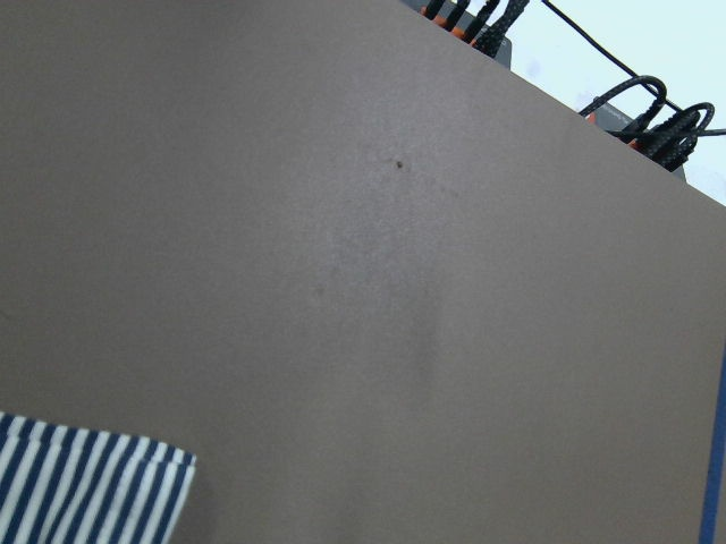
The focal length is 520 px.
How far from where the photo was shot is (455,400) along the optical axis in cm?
22.1

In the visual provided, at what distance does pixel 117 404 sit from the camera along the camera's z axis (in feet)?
0.567

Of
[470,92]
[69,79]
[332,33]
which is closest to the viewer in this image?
[69,79]

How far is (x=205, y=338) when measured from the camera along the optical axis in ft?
0.613

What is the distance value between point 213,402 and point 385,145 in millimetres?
128

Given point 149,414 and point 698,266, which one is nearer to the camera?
point 149,414

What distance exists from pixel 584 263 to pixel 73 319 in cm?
22.6

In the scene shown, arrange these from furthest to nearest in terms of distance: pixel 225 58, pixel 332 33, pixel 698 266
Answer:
pixel 698 266 > pixel 332 33 > pixel 225 58

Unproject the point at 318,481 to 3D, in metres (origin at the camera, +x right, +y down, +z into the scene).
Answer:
(-0.017, 0.078, 0.193)

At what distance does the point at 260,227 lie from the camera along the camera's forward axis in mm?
202

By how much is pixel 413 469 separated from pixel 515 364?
67mm

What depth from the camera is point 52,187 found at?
0.580 ft

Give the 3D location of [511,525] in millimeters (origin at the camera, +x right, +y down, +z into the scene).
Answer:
(62, 107, 220)

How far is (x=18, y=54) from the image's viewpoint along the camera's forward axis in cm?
18.0

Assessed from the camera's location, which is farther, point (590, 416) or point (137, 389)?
point (590, 416)

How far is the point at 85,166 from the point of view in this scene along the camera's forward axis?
182 mm

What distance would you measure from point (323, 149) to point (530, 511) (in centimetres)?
17.8

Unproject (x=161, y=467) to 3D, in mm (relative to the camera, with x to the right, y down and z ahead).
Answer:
(-67, 65, 173)

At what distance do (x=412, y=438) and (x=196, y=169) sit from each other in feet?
0.440

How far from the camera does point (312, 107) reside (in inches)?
8.71

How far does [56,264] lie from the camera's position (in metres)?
0.173

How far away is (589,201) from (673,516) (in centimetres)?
16.0

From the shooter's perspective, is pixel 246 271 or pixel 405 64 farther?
pixel 405 64
